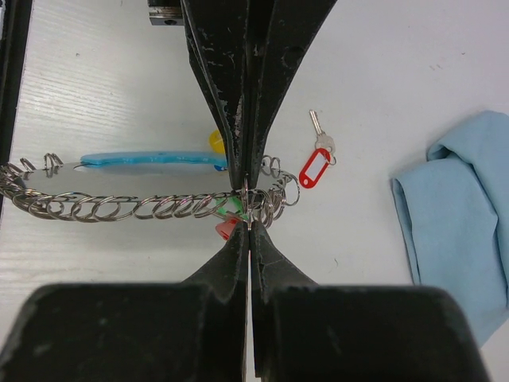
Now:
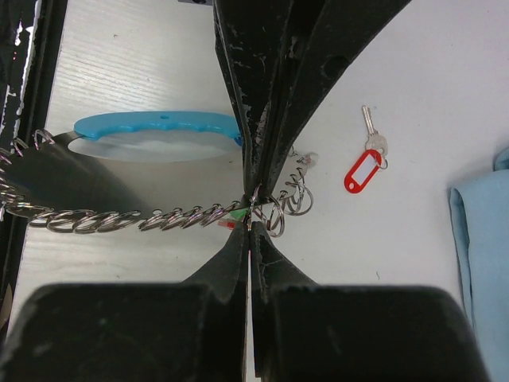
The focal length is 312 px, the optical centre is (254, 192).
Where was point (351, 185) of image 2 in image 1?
[305, 181]
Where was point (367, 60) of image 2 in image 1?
[310, 70]
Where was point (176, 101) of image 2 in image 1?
[139, 112]
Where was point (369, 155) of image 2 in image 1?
[319, 153]
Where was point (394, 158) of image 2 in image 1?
[341, 155]
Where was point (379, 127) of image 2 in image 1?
[326, 129]
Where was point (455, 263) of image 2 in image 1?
[402, 245]
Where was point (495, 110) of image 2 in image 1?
[424, 109]
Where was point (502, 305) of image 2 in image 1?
[444, 278]
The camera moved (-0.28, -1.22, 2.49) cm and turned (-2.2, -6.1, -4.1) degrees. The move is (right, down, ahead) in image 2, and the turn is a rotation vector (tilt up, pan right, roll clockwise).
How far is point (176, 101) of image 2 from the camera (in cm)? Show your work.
Match in image 1: (139, 112)
Lens distortion: small
With the camera's turn undone = (139, 112) rotated by (2.2, 6.1, 4.1) degrees = (181, 95)
Disparity in y = 95 - 101 = -6 px, too small to triangulate
Depth ≈ 24.0 cm
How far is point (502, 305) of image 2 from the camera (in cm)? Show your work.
Match in image 1: (444, 278)
Lens distortion: small
With the camera's turn undone = (444, 278) rotated by (2.2, 6.1, 4.1) degrees = (483, 286)
Disparity in x = 483 - 502 = -19 px
Pixels from centre = 483 - 254 = 229 px
Depth = (focal length × move right - pixels from centre × move ahead) / disparity = (312 × (-0.28) - 229 × 2.49) / (-19) = (-87.36 - 570.21) / (-19) = -657.57 / (-19) = 34.6 cm
